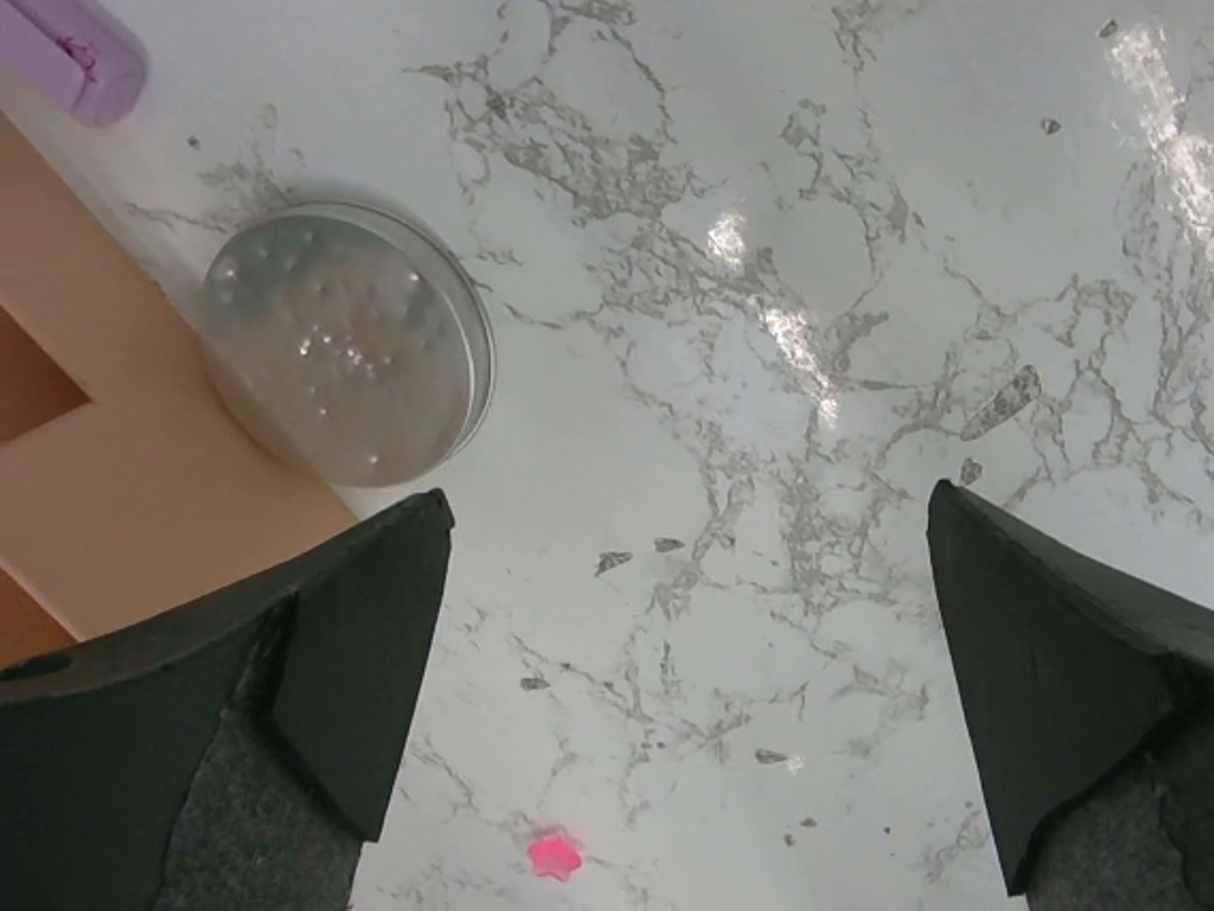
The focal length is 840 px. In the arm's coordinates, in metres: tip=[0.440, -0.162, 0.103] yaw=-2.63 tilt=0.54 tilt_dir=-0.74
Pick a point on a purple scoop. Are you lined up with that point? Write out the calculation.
Purple scoop: pixel (58, 45)
Spot straight below the gripper: (748, 356)
Gap right in the picture ≈ -0.172 m
Gap up in the picture ≈ 0.079 m
Picture right, in the arm's axes = (cos(yaw), sin(yaw)) = (cos(-2.63), sin(-2.63)) = (-0.872, -0.490)
Picture up, in the arm's axes = (-sin(yaw), cos(yaw)) = (0.490, -0.872)
Move = gap right · picture right + gap up · picture up = -0.172 · (-0.872, -0.490) + 0.079 · (0.490, -0.872) = (0.189, 0.015) m
New position = tip + move = (0.440, -0.162) + (0.189, 0.015) = (0.629, -0.147) m
Distance to move = √(0.189² + 0.015²) = 0.190 m
Lined up (within 0.02 m)? 0.190 ≥ 0.02, so no
